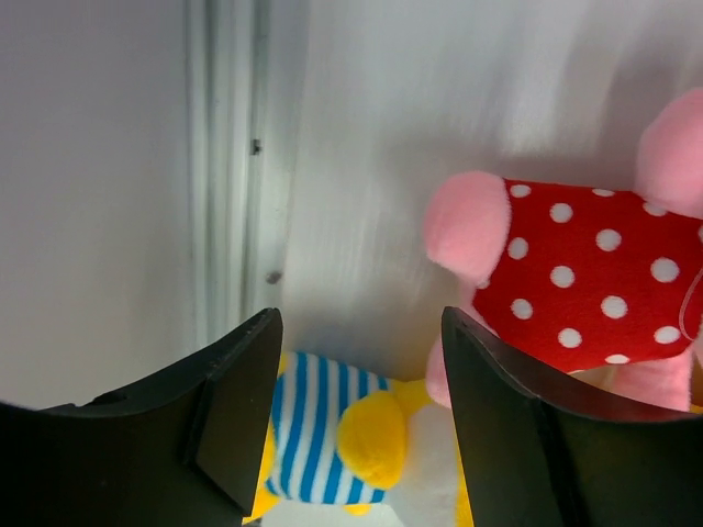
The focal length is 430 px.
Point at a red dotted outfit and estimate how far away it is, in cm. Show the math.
Position in the image: (589, 286)
Opposite edges: (582, 369), (599, 190)
Apparent size = sqrt((599 - 582)**2 + (369 - 190)**2) = 180 px
True size ~ 6.9 cm
Distance from the camera = focal length * true size / apparent size = 430 * 6.9 / 180 = 16.5 cm
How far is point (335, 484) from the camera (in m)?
0.205
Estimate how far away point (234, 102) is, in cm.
22.2
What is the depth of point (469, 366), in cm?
10.9
